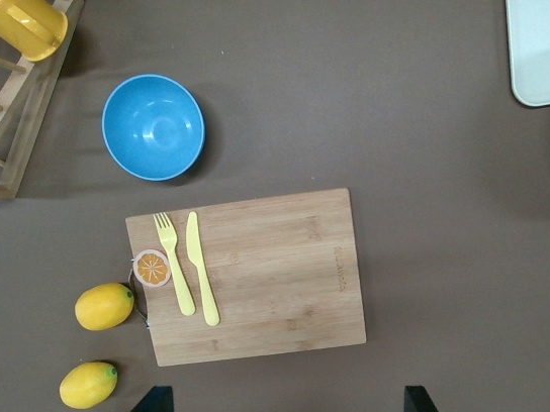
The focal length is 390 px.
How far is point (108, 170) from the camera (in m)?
0.57
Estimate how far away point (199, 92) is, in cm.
55.1
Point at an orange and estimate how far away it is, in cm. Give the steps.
Pixel: (153, 272)
Edges: (146, 249), (155, 285)
Size in pixels = √((155 - 146)² + (285 - 249)²) = 37 px
True size ≈ 5.6 cm
Distance from the camera = focal length × true size / size in pixels = 390 × 5.6 / 37 = 59.0 cm
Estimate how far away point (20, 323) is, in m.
0.61
